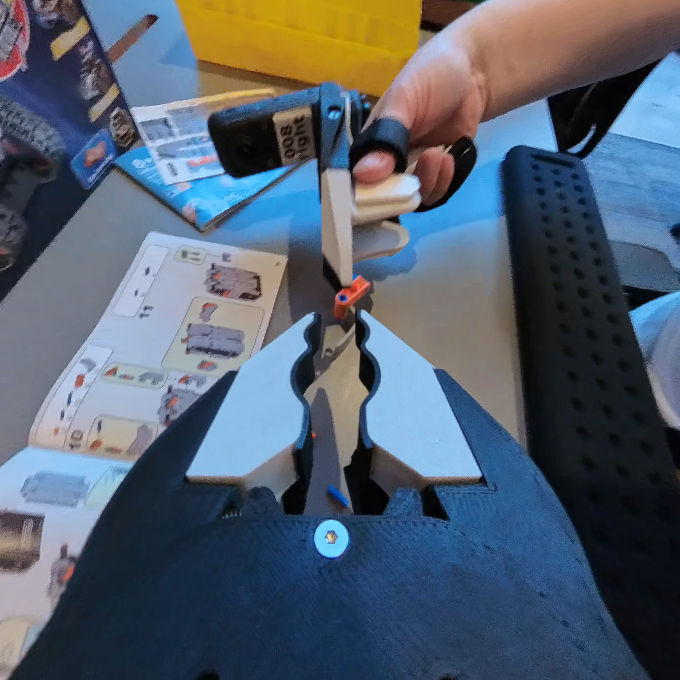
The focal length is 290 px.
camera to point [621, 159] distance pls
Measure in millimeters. 1658 mm.
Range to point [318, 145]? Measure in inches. 8.5 in.
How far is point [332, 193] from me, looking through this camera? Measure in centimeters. 15.4 cm.
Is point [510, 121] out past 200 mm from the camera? Yes.
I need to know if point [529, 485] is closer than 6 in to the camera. Yes.
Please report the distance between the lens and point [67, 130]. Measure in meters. 0.231 m.
